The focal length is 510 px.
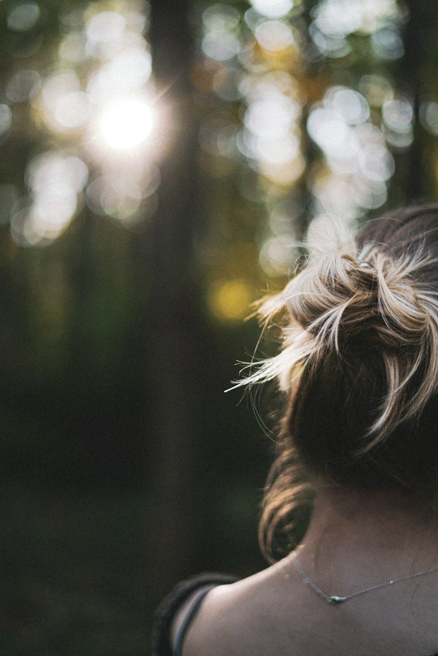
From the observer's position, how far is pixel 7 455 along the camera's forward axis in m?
9.25

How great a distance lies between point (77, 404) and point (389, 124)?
7.04m

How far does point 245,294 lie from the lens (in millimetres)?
9805

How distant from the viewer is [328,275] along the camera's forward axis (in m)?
1.26

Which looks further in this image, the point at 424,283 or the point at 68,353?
the point at 68,353

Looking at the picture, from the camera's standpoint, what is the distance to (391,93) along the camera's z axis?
212 inches

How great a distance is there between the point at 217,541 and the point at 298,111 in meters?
6.33

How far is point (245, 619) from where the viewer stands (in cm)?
120

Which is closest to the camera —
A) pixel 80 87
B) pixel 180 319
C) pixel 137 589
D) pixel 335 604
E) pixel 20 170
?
pixel 335 604

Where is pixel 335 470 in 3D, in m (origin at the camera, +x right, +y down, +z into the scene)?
(0.28, 0.34, 1.22)

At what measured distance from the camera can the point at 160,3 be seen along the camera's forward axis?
4387mm

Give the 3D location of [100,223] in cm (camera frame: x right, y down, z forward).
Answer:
(-404, -354, 1733)

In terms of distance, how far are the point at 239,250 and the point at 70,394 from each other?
5116 millimetres

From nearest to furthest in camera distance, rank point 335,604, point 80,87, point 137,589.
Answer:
point 335,604, point 137,589, point 80,87

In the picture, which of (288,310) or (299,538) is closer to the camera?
(288,310)

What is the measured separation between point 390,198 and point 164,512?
15.7 ft

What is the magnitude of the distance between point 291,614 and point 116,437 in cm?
856

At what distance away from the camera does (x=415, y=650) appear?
3.32 ft

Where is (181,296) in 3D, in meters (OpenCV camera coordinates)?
(-0.33, -0.28, 4.47)

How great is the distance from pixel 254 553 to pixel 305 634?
6.39 metres

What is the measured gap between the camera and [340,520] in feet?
3.91

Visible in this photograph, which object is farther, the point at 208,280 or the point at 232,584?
the point at 208,280

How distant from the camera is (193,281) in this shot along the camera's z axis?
4.57 metres
